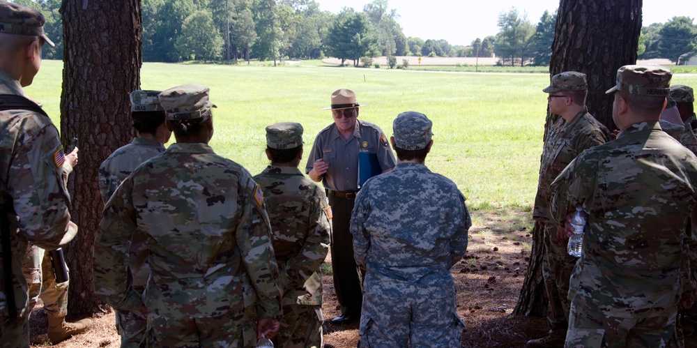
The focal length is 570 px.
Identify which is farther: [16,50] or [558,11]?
[558,11]

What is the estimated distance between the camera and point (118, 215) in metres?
3.01

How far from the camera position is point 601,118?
5.05m

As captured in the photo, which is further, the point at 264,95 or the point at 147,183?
the point at 264,95

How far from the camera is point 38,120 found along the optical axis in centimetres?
294

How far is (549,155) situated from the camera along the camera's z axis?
4.65m

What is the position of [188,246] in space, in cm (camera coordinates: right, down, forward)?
(-81, 37, 292)

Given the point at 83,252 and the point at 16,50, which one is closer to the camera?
the point at 16,50

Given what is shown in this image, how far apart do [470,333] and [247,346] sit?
2558mm

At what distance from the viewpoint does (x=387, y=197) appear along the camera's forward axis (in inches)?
132

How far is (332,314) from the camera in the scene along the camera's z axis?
5926 millimetres

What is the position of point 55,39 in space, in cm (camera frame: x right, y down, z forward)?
(-3646, -1673, 7150)

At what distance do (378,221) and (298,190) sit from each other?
62 cm

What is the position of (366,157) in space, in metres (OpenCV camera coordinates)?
(0.17, -0.16, 5.48)

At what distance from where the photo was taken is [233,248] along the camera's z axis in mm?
3057

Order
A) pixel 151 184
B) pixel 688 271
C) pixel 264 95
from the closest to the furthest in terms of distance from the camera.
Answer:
pixel 151 184 < pixel 688 271 < pixel 264 95

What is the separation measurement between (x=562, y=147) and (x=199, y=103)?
2853 mm

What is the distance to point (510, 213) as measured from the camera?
9.91 m

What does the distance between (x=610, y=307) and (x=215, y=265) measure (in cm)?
219

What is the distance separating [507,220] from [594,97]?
15.4 feet

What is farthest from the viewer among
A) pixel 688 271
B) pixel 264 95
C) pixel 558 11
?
pixel 264 95

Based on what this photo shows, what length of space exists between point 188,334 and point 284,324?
3.29 ft

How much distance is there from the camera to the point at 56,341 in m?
5.14
